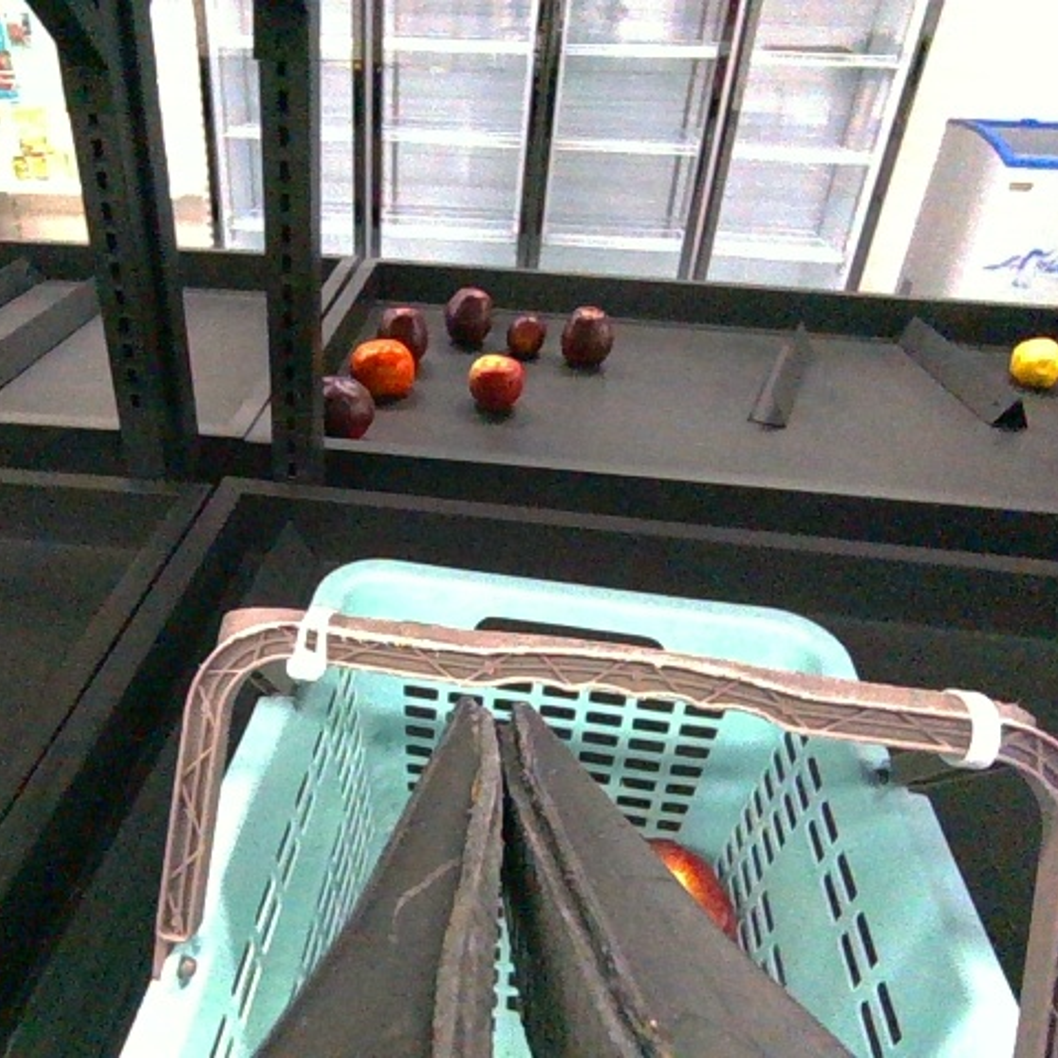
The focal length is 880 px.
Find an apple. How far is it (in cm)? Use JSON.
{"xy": [497, 375], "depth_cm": 119.8}
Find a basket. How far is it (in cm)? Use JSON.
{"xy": [836, 865], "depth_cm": 39.4}
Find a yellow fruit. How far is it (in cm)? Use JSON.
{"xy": [1037, 362], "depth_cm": 130.7}
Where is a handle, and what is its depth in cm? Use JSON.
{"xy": [900, 717], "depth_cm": 26.0}
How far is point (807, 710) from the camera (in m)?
0.263
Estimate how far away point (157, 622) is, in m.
0.666
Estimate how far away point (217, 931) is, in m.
0.315
